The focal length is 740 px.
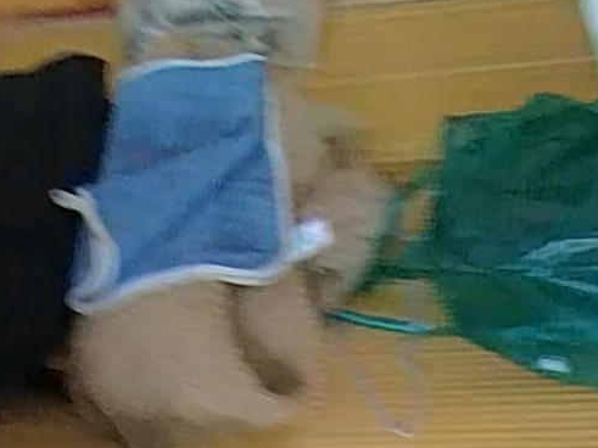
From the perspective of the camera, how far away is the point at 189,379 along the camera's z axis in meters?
0.552

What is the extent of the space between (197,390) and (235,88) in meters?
0.344

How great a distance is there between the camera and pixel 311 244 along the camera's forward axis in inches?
24.99

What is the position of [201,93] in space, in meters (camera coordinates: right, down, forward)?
(-0.103, -0.138, 0.779)

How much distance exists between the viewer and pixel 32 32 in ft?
3.865

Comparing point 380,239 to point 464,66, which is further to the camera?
point 464,66

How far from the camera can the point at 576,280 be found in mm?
594

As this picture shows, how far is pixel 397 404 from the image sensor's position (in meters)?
0.633

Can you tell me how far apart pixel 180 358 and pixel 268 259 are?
0.382 ft

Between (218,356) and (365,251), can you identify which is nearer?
(218,356)

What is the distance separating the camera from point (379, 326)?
688 millimetres

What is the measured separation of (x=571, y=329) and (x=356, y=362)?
0.180m

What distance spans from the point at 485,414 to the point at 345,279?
0.163 metres

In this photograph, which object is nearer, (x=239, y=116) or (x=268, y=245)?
(x=268, y=245)

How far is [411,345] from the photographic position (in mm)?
673

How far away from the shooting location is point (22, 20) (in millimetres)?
1189

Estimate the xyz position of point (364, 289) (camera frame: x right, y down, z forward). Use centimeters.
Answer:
(6.1, 6.0, 69.5)

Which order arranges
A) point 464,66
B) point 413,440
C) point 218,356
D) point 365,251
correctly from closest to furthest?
point 218,356
point 413,440
point 365,251
point 464,66

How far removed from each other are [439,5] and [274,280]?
2.198 ft

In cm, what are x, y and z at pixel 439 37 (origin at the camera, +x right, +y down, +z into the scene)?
(18.8, -25.2, 100.9)

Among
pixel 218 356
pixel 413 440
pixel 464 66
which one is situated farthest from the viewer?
pixel 464 66

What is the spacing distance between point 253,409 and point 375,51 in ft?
2.022

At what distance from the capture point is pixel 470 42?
0.995 meters
